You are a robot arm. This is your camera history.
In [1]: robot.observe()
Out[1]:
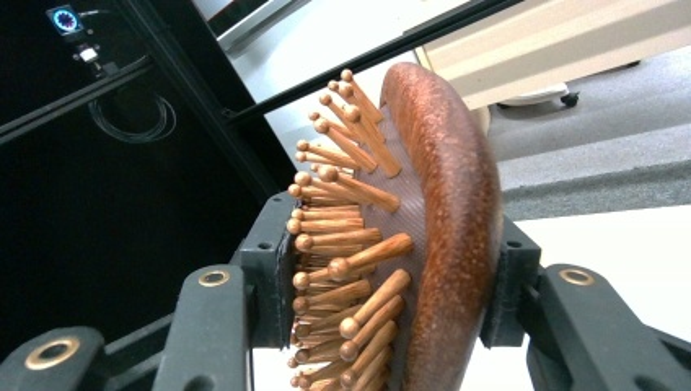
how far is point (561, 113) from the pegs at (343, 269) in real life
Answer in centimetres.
180.3 centimetres
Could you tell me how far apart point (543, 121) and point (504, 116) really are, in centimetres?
22.8 centimetres
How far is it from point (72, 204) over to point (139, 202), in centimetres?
19.2 centimetres
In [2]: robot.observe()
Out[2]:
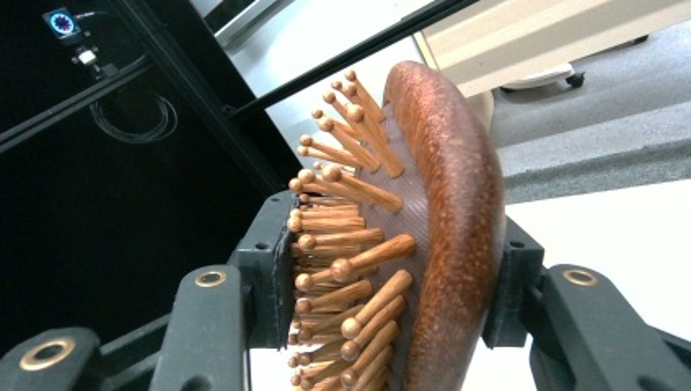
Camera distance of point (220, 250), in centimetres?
143.1 centimetres
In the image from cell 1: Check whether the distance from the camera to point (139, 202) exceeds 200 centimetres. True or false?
false
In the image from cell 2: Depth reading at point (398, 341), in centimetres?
8.6 centimetres
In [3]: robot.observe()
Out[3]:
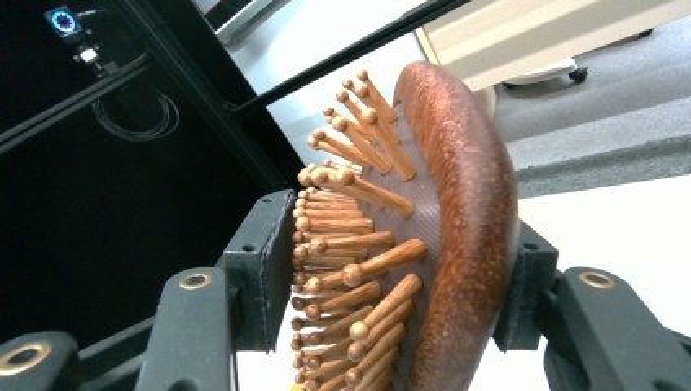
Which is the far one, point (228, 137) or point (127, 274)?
point (228, 137)
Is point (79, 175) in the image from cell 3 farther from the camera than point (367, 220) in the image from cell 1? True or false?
true
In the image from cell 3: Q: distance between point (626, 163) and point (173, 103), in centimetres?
156.1 centimetres
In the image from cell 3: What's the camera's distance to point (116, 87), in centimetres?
118.3 centimetres
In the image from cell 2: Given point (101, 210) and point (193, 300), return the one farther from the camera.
point (101, 210)
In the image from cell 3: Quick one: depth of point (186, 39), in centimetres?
122.9 centimetres
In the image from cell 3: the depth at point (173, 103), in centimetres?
134.5 centimetres
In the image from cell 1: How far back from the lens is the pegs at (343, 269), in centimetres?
8.2 centimetres
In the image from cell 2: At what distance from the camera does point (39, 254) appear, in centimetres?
101.6 centimetres
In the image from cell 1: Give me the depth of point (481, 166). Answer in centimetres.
6.7 centimetres
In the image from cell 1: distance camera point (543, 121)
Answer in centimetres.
157.7 centimetres
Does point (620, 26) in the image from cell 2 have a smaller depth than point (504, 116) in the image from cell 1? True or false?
true
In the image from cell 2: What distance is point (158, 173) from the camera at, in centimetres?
128.7 centimetres
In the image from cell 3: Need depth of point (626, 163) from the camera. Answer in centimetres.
107.5 centimetres
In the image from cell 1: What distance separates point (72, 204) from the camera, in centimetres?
109.0 centimetres
